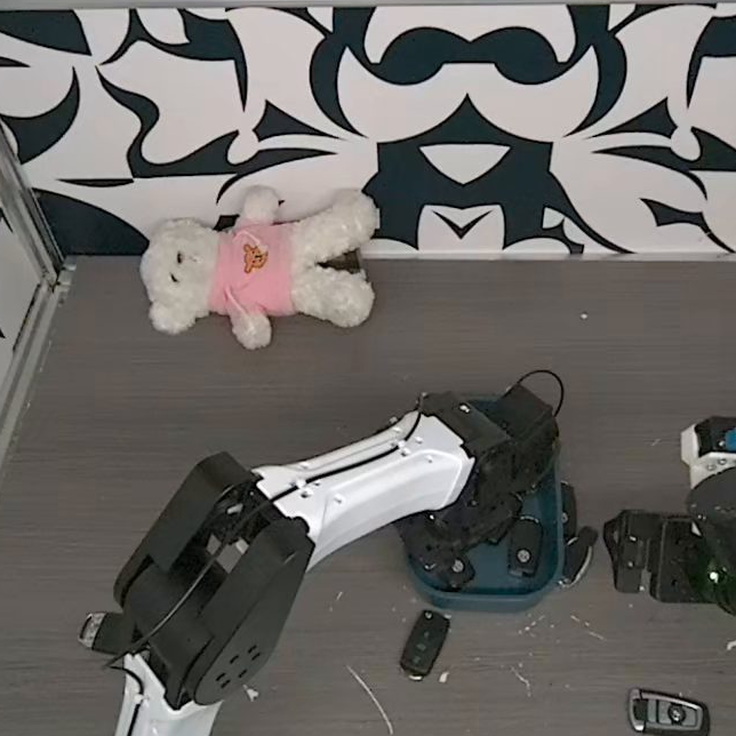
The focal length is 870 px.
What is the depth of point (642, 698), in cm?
84.1
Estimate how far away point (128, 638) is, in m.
0.542
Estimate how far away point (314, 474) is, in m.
0.558
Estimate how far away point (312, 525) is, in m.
0.523
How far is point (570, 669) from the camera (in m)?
0.873
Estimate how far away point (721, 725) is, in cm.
84.1
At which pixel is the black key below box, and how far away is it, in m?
(425, 638), 0.873 m
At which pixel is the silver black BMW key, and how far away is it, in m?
(664, 714), 0.827 m
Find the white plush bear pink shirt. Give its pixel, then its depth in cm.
(253, 271), 110.3 cm
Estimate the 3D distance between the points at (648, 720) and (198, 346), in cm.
69.0
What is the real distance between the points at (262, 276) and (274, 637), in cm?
64.1
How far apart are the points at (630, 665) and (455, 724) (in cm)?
18.5
